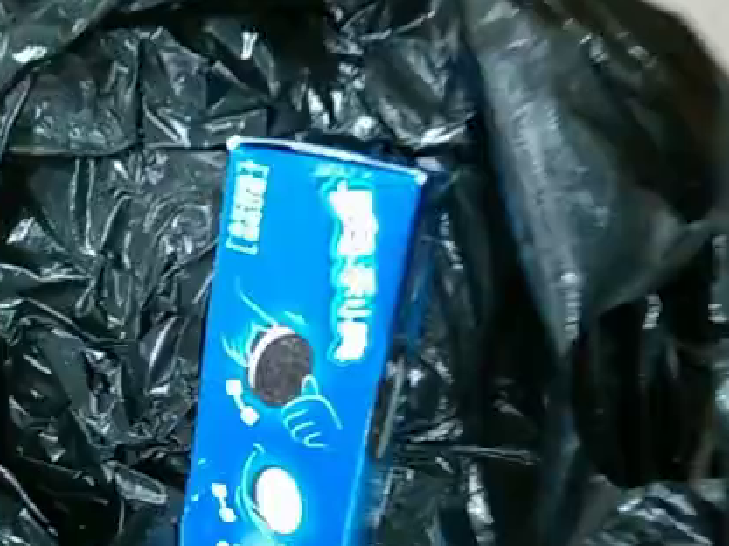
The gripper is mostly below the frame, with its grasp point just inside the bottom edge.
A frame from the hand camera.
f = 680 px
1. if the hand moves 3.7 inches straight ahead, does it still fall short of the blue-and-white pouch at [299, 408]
Nope
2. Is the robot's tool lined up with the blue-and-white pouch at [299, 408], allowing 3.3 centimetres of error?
Yep
